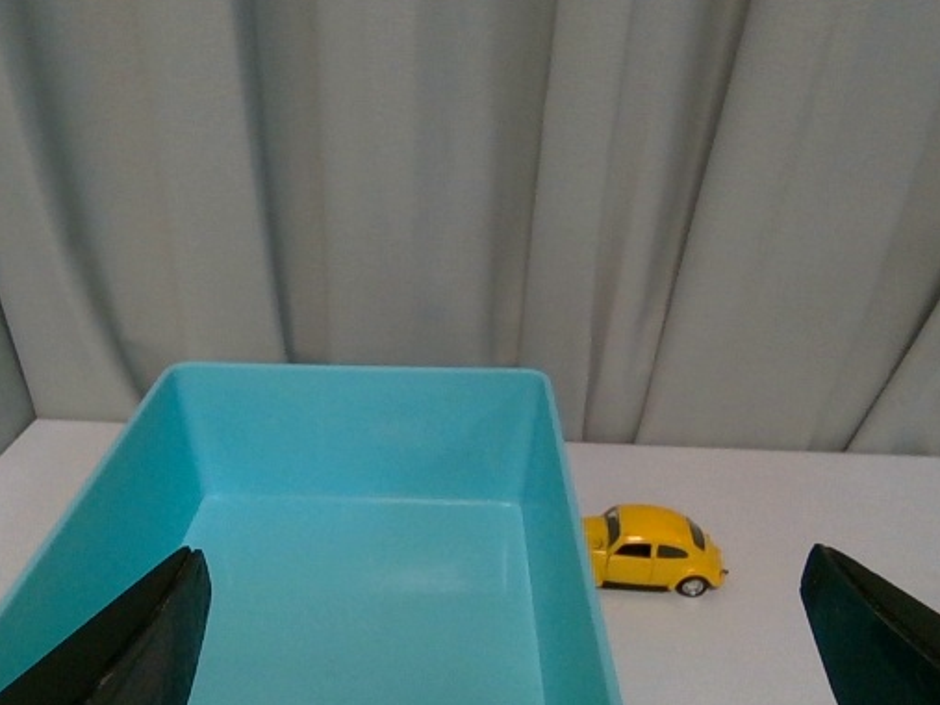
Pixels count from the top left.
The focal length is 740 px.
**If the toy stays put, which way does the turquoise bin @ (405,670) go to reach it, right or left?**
Right

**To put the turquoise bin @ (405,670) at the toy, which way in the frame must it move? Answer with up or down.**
Up

